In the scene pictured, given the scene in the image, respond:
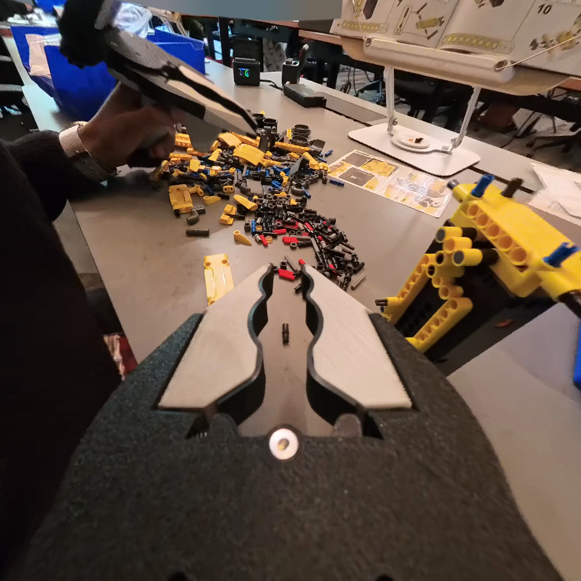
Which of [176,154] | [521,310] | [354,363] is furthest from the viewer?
[176,154]

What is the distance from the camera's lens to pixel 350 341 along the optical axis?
0.083 m

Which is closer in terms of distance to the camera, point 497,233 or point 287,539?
point 287,539

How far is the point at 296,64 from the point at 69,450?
0.949m

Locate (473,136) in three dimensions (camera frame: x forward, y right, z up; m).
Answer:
(2.805, 2.101, 1.774)

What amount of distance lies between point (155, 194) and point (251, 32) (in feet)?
10.450

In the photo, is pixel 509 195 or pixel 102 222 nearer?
pixel 509 195

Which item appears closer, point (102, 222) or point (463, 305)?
point (463, 305)

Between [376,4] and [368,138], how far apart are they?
0.585 feet

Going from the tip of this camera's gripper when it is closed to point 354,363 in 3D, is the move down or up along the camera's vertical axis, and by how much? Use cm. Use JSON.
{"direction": "down", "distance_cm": 3.7}

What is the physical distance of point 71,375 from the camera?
0.150 metres

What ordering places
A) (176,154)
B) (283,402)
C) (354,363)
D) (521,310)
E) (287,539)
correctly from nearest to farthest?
(287,539) < (354,363) < (521,310) < (283,402) < (176,154)

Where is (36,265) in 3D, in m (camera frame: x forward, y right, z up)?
(0.153, -0.159, 0.016)

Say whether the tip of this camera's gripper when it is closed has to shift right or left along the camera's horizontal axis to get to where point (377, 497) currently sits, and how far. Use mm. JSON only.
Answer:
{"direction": "right", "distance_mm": 16}

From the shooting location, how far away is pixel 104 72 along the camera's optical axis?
426mm

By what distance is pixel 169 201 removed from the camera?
308mm

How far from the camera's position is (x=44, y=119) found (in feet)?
1.457

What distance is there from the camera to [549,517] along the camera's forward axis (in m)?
0.136

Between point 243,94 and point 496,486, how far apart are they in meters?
0.849

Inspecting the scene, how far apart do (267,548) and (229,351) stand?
4.8cm

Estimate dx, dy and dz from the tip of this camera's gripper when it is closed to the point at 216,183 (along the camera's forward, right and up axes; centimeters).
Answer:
(18.3, -10.2, 13.3)

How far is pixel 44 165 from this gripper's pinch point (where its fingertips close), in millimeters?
328

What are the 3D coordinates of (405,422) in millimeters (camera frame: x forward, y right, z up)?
(60, 28, -33)

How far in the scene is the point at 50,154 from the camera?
27.3 cm

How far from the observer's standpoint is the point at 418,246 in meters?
0.286

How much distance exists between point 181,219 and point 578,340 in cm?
40.6

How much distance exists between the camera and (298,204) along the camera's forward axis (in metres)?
0.311
